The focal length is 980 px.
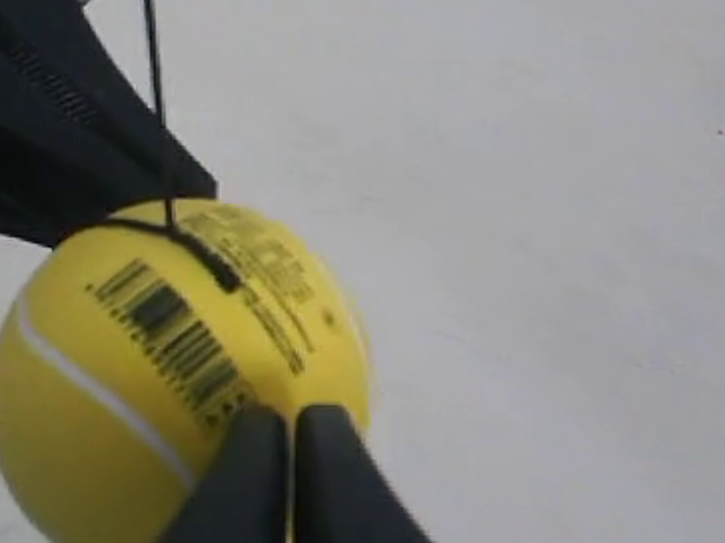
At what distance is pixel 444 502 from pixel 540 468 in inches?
1.46

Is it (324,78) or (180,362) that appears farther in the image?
(324,78)

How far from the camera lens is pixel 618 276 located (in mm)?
425

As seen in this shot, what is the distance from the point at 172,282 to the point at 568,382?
0.919 ft

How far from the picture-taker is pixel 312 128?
1.654ft

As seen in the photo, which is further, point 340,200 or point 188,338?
point 340,200

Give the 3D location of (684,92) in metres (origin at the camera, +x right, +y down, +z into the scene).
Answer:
(0.172, -0.096, 0.536)

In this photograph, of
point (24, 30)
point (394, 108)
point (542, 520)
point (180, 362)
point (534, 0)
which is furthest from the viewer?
point (534, 0)

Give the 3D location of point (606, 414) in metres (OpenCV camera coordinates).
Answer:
(0.088, 0.052, 0.369)

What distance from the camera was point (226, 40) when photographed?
1.879 feet

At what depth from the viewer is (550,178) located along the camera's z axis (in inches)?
18.73

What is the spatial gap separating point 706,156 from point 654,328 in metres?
0.13

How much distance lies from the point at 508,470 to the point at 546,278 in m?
0.10

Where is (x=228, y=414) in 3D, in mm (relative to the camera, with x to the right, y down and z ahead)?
(-16, 17, 116)

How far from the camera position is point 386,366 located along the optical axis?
38.3 centimetres

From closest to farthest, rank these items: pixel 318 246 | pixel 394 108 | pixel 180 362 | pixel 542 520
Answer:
pixel 180 362 < pixel 542 520 < pixel 318 246 < pixel 394 108

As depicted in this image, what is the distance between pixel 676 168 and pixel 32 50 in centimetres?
37.8

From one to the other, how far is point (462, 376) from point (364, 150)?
154 millimetres

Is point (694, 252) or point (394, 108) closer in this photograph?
point (694, 252)

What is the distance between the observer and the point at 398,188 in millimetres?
468

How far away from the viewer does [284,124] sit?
50.7 cm

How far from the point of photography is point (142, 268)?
0.12m

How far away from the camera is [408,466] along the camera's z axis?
0.35m
